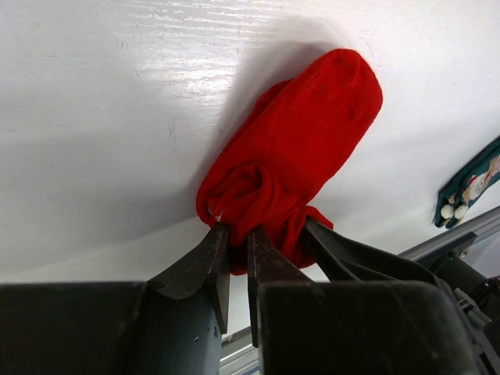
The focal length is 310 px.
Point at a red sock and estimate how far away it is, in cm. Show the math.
Pixel: (287, 150)
Opposite edges: (232, 272), (343, 50)
Size in the image = sqrt((343 - 232)**2 + (272 - 50)**2) = 248 px
Real size ~ 10.8 cm
Distance from the camera = focal length * real size / size in the image = 310 * 10.8 / 248 = 13.5 cm
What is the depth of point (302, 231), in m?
0.160
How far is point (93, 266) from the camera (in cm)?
13.8
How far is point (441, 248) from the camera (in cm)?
43.1
